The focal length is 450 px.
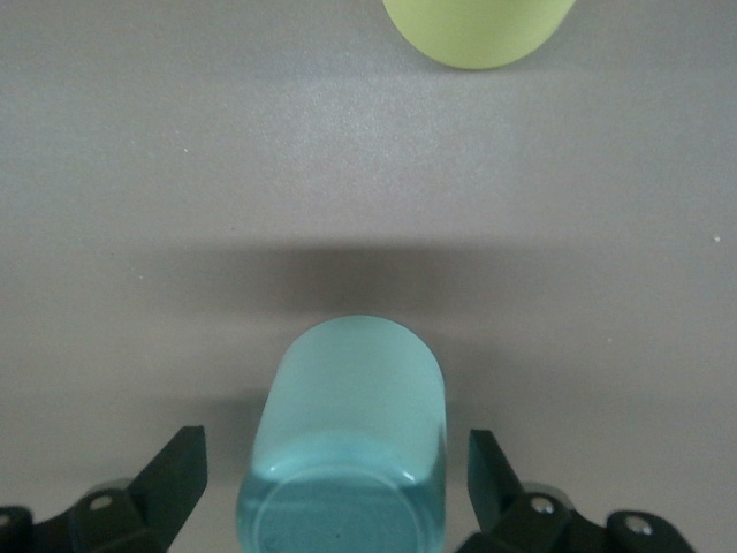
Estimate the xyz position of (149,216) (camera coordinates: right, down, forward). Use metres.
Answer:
(-0.093, -0.026, 0.186)

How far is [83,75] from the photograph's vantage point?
0.177 meters

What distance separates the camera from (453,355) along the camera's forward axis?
19.2cm

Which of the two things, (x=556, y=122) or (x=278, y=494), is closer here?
(x=278, y=494)

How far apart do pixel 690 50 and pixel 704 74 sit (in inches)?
0.42

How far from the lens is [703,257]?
181mm

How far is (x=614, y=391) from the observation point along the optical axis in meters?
0.192

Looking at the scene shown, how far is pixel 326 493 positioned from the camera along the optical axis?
0.365 ft

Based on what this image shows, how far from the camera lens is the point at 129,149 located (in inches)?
7.13

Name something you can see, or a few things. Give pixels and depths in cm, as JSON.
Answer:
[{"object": "pale mint cup", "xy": [351, 426], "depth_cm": 11.6}]

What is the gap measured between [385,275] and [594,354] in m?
0.096

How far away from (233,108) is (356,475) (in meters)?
0.144

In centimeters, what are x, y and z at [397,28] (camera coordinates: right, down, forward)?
(1.0, -9.6, 17.0)

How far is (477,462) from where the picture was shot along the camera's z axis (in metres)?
0.135

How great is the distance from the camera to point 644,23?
167 mm

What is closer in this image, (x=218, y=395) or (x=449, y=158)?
(x=449, y=158)

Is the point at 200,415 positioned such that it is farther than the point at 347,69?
Yes

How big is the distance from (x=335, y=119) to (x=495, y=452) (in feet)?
0.437
